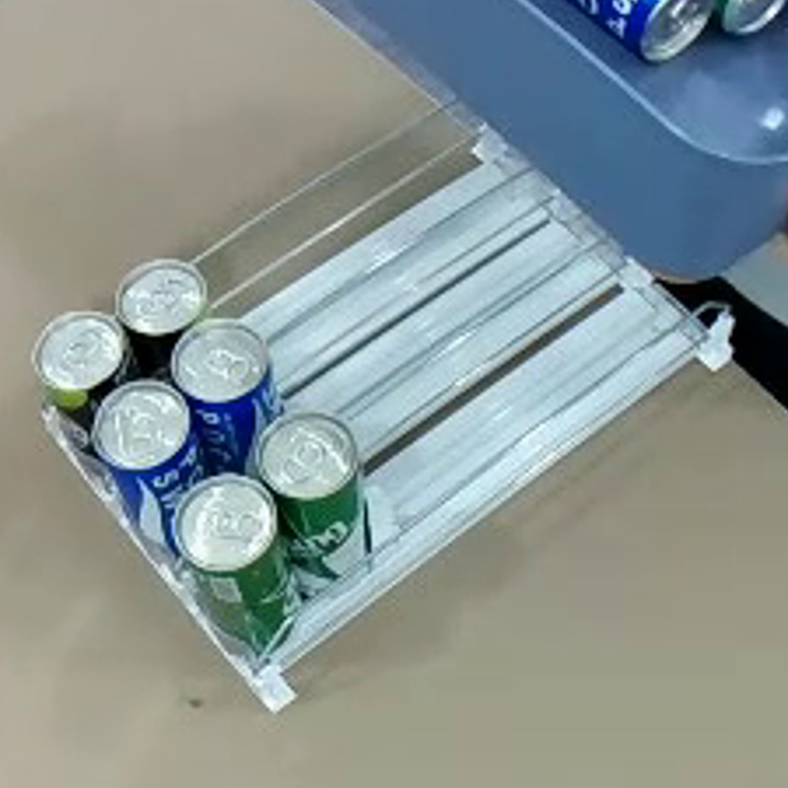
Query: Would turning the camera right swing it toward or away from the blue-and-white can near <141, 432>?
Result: Away from.
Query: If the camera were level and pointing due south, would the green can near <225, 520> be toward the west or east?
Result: East.
